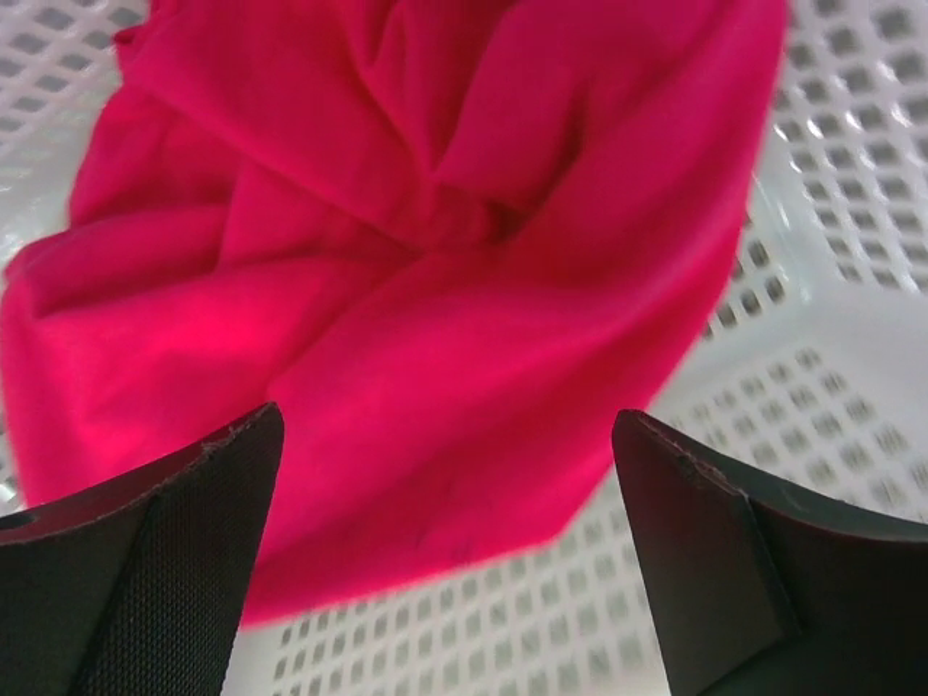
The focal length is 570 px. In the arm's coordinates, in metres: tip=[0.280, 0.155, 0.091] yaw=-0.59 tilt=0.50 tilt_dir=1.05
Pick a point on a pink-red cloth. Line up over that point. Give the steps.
Pink-red cloth: at (429, 225)
Going straight down, the gripper lands at: (456, 380)
Offset right in the picture ~ -0.010 m
Offset up in the picture ~ 0.042 m
Picture right, in the arm's axes = (cos(yaw), sin(yaw)) = (cos(-0.59), sin(-0.59)) = (0.831, -0.556)
Picture up, in the arm's axes = (-sin(yaw), cos(yaw)) = (0.556, 0.831)
Move = offset right * picture right + offset up * picture up = -0.010 * (0.831, -0.556) + 0.042 * (0.556, 0.831) = (0.015, 0.040) m
Goal = tip + move = (0.280, 0.155) + (0.015, 0.040) = (0.295, 0.195) m
Length of the move = sqrt(0.015**2 + 0.040**2) = 0.043 m
Lined up before the move (within 0.02 m)? 0.043 >= 0.02, so no
